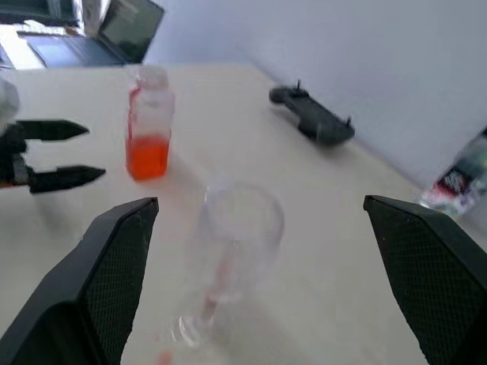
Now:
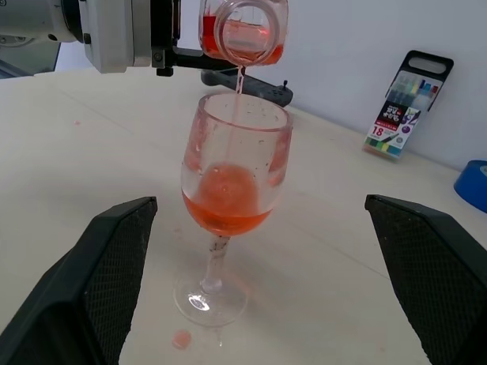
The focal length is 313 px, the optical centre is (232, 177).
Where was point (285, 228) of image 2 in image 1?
[293, 280]
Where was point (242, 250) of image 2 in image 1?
[244, 291]
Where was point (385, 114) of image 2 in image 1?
[446, 180]
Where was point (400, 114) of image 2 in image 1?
[463, 185]
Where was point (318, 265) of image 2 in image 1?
[309, 328]
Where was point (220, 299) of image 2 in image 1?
[208, 333]
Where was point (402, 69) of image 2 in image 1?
[480, 136]
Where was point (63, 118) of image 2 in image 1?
hidden
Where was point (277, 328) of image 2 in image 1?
out of view
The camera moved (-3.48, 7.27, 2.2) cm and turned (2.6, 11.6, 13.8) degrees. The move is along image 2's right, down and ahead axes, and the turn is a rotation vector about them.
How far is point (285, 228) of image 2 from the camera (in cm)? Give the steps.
Same point in image 1: (293, 280)
Lens distortion: small
Corrected for the turn = (293, 280) rotated by (-2.6, -11.6, -13.8) degrees = (254, 283)
Shift in y = 283 - 228 = 55 px
Pixels from centre = 283 - 177 = 106 px
Depth = (focal length × move down - pixels from centre × move ahead) / shift = (313 × 7.27 - 106 × 2.2) / 55 = (2275.51 - 233.2) / 55 = 2042.31 / 55 = 37.1 cm
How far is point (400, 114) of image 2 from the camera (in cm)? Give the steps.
Same point in image 1: (463, 185)
Lens distortion: small
Corrected for the turn = (463, 185) rotated by (-2.6, -11.6, -13.8) degrees = (375, 155)
Shift in y = 155 - 114 = 41 px
Pixels from centre = 155 - 177 = -22 px
Depth = (focal length × move down - pixels from centre × move ahead) / shift = (313 × 7.27 - (-22) × 2.2) / 41 = (2275.51 - (-48.4)) / 41 = 2323.91 / 41 = 56.7 cm
